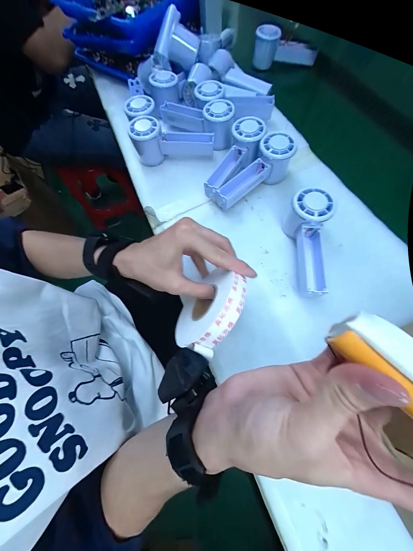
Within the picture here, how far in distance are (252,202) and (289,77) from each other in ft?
1.671

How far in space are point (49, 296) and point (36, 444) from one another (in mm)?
186

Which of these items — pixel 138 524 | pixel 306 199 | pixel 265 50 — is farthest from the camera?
pixel 265 50

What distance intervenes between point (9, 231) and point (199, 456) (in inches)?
14.27

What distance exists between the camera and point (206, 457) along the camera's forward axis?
0.443 feet

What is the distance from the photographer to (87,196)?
4.675 feet

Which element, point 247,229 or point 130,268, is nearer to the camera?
point 130,268

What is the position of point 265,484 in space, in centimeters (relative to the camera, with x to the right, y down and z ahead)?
(6.5, 23.1, 21.6)

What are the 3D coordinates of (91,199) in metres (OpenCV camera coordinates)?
(-0.848, -0.561, 1.442)

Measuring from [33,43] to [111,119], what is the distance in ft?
1.515

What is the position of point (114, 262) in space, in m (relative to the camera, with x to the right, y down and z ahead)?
(-0.106, -0.015, 0.225)

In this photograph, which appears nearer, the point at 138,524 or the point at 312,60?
the point at 138,524

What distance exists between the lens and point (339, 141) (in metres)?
0.798

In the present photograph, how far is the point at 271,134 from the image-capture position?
1.037 feet

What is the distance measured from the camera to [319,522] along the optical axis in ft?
0.660

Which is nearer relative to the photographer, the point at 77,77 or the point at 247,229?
the point at 247,229

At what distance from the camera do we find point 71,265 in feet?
0.914

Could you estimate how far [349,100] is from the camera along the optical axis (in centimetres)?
64.4

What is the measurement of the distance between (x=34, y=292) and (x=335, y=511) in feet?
1.442

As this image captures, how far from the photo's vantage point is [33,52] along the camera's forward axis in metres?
0.612

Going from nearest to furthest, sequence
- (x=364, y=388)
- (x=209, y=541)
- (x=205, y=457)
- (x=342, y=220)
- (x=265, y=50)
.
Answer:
(x=364, y=388) < (x=205, y=457) < (x=342, y=220) < (x=265, y=50) < (x=209, y=541)

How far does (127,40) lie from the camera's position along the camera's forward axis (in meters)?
0.411

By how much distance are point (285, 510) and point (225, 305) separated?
233mm
